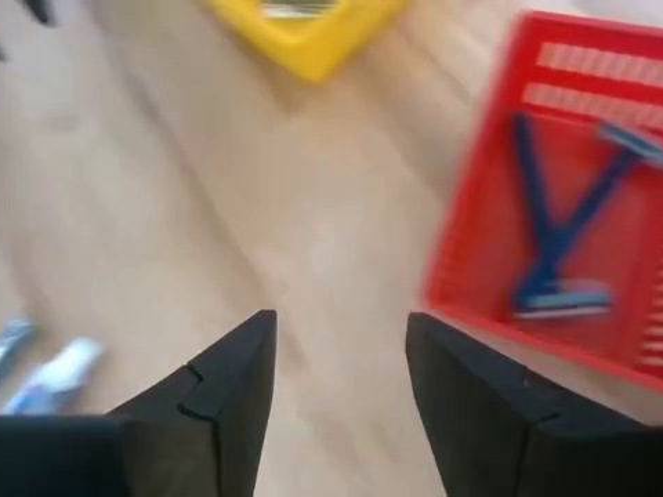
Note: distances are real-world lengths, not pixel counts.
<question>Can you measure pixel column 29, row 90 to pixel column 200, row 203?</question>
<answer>7.3 inches</answer>
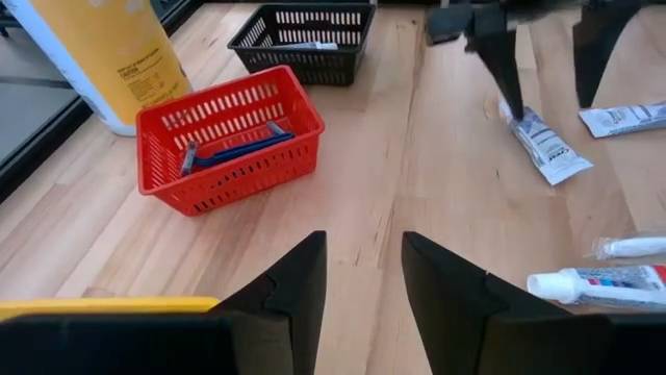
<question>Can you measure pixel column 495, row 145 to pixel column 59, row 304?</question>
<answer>14.2 inches</answer>
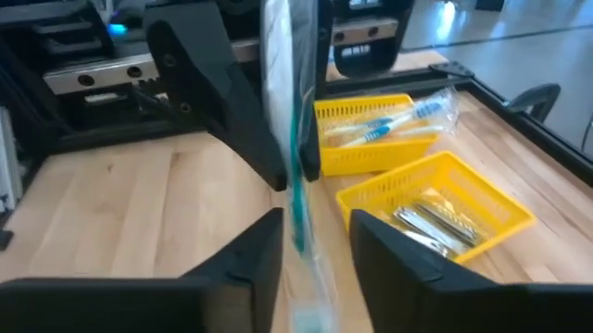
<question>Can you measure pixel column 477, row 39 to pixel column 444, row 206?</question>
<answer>122.8 inches</answer>
